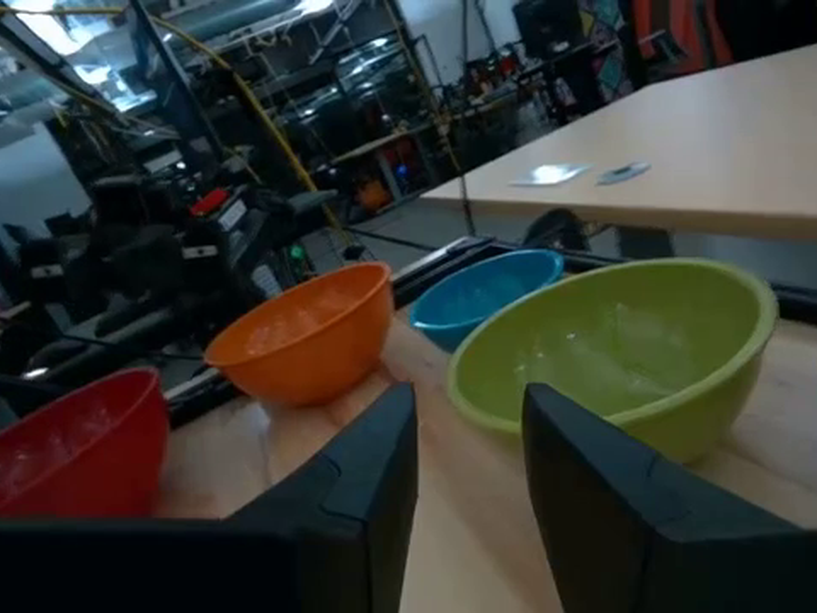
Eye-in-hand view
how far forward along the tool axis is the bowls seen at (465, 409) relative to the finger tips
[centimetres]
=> about 17.4 cm
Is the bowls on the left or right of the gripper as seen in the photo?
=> right
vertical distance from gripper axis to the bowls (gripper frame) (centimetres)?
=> 10.6 cm down
